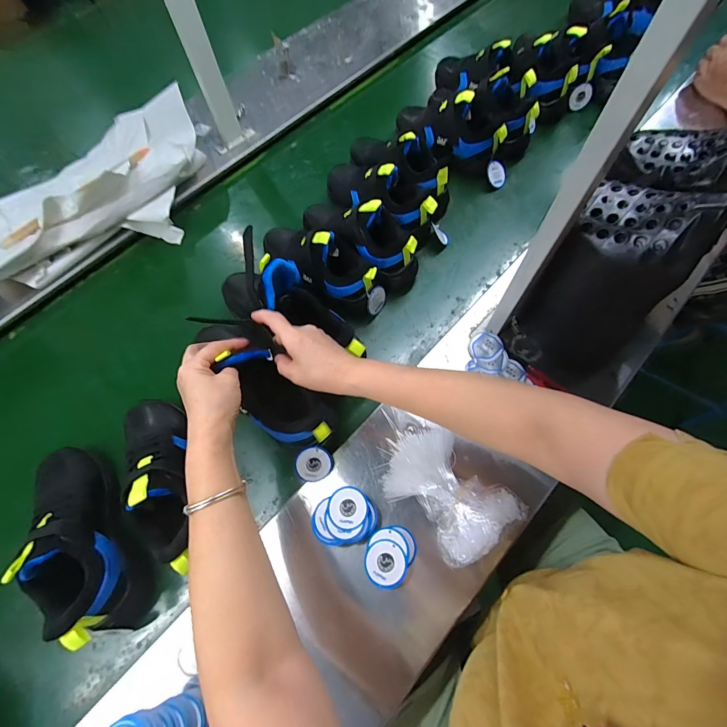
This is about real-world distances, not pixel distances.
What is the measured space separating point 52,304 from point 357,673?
79.8 centimetres

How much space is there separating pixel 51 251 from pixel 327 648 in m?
0.781

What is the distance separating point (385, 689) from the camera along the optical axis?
474 millimetres

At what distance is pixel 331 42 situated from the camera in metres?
0.866

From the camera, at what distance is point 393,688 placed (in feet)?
1.563

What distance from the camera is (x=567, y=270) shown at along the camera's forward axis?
1.357 ft

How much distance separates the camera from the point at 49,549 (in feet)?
1.267

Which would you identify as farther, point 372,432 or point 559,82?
point 559,82

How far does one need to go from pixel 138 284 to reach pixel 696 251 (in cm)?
78.9

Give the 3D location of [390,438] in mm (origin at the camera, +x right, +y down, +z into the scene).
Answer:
(36, 102, 472)

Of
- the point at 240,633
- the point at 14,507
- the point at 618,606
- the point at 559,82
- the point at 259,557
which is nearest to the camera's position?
the point at 618,606

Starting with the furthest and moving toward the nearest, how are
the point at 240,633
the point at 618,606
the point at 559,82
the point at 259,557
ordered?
1. the point at 559,82
2. the point at 259,557
3. the point at 240,633
4. the point at 618,606

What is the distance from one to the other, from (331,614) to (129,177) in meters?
0.786

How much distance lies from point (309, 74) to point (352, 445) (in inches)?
34.36

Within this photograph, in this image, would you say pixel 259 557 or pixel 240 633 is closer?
pixel 240 633

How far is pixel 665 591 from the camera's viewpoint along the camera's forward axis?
22.4 centimetres

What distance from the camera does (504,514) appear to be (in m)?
0.397

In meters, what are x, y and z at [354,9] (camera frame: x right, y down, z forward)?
(-0.024, -0.944, 0.926)

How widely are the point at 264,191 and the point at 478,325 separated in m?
0.525

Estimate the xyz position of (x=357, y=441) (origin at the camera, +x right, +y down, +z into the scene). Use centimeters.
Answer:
(-0.8, 11.0, 48.8)

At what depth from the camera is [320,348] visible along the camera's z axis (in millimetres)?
397

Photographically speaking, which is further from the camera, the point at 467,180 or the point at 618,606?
the point at 467,180

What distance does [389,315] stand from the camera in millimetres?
592
